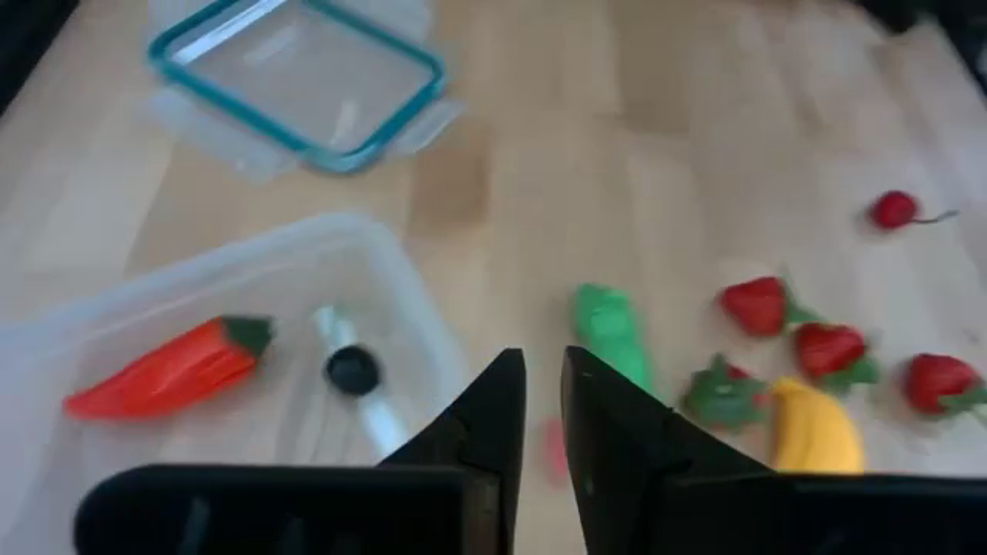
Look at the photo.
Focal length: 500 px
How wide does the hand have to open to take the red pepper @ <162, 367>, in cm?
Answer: The physical width of the red pepper @ <162, 367> comes out to 2.8 cm.
